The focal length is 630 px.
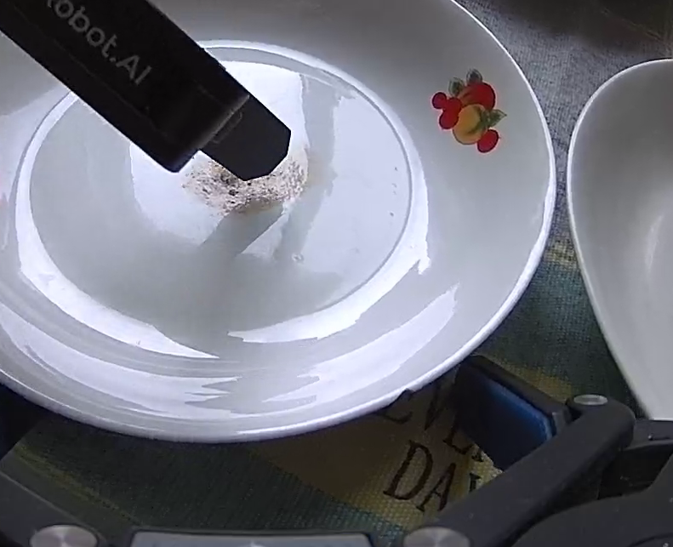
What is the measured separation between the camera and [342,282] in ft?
0.541

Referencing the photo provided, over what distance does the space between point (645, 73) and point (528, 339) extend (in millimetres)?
104

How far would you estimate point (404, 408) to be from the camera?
0.154 meters

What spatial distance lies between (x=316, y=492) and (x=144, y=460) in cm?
4.0

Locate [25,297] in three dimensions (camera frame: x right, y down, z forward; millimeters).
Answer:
(-76, 7, 143)

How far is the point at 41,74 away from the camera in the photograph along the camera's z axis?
180mm

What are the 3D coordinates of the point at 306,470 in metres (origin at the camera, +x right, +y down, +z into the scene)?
(-0.006, 0.045, 0.142)

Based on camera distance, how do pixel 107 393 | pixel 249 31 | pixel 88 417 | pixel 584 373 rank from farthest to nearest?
pixel 249 31 → pixel 584 373 → pixel 107 393 → pixel 88 417

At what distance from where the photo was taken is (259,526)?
0.134m

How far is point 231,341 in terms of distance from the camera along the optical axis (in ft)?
0.499

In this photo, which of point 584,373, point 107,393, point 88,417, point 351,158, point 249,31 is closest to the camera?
point 88,417

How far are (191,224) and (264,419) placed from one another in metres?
0.068

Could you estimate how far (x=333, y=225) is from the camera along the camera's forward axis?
17.5 centimetres

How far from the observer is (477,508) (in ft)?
0.222

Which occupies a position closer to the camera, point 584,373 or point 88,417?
point 88,417

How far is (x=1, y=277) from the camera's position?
0.144 metres

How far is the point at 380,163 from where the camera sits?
188 mm

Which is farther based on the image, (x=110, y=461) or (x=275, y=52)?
(x=275, y=52)

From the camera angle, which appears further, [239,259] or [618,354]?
[239,259]

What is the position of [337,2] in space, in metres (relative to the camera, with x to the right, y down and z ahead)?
(0.002, -0.093, 0.206)

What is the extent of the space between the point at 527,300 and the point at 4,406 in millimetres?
137

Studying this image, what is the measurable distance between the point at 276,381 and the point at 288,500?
28 millimetres

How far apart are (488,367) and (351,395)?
0.094 feet
